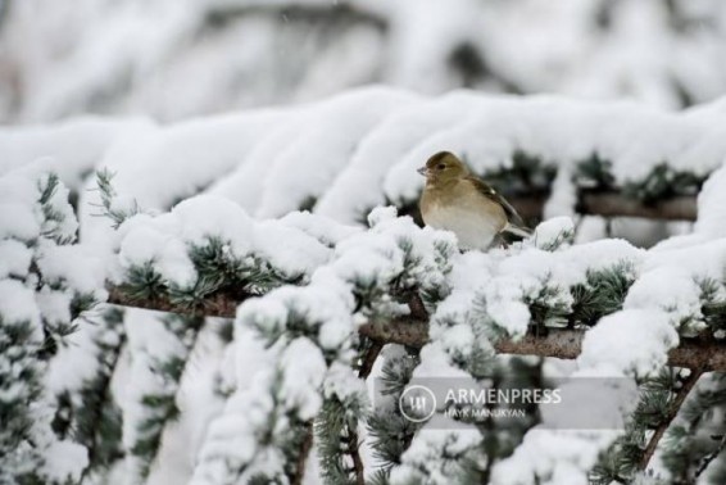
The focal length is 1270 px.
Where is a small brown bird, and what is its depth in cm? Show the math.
Position in the image: (464, 204)
Endpoints: (420, 168), (525, 236)
Apparent span = sqrt((525 - 420)**2 + (236 - 168)**2) = 125 px
Physical span ~ 12.0 cm
Depth = focal length * physical span / apparent span = 1270 * 12.0 / 125 = 121.9 cm
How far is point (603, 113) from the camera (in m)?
1.258
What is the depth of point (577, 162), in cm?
122.4
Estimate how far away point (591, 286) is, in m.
0.840
